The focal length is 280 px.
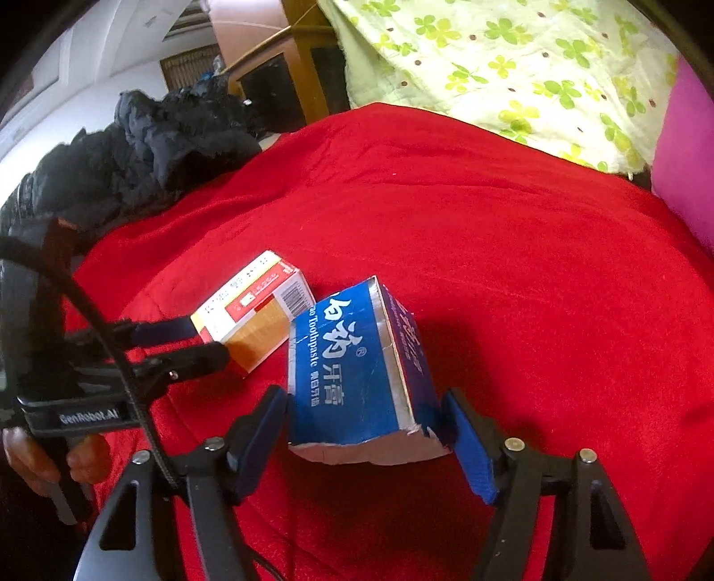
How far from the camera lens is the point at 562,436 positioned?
9.9cm

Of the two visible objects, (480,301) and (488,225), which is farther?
(488,225)

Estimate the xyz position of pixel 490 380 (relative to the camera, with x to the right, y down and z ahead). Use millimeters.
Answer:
(69, 35, 132)

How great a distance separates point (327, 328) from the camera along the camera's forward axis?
0.425ft

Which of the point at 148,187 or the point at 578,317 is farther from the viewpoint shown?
the point at 148,187

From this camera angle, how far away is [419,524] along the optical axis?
93 mm

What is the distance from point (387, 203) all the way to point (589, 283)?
0.23m

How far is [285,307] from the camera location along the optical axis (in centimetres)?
17.8

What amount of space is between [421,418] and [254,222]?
372 mm

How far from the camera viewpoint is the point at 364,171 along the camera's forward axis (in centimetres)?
39.2

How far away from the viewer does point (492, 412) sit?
12.0 cm

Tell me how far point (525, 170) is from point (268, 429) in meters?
0.42

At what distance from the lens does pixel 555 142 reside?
0.40m

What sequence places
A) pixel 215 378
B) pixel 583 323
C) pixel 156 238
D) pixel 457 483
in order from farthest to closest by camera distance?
pixel 156 238 → pixel 215 378 → pixel 583 323 → pixel 457 483

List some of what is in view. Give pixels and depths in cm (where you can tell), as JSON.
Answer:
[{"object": "black jacket", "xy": [134, 152]}, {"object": "torn blue toothpaste box", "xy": [357, 371], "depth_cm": 10.8}]

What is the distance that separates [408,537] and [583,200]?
1.200 feet

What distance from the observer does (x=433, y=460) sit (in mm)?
113

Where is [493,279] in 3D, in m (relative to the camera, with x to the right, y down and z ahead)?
(0.094, -0.026, 0.180)
